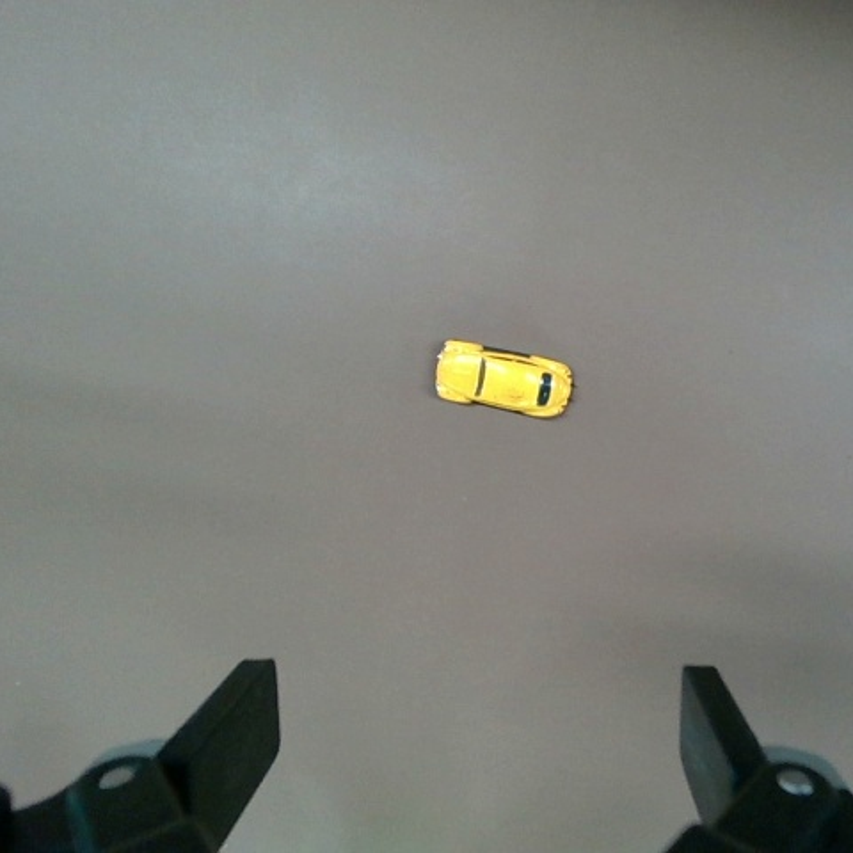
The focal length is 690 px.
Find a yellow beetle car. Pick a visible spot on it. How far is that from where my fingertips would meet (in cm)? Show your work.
Where the fingertips would meet: at (485, 679), depth ≈ 16.4 cm
Yellow beetle car: at (523, 382), depth ≈ 52.4 cm
Ahead = object depth - fingertip depth = 52.4 - 16.4 = 36.0 cm
Right of the fingertips ≈ 0.5 cm
Down from the fingertips ≈ -9.5 cm
Total distance = √(ahead² + right² + down²) = √(36.0² + 0.5² + (-9.5)²) = 37.2 cm
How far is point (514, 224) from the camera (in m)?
0.546
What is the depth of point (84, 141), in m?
0.552
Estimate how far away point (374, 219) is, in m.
0.551
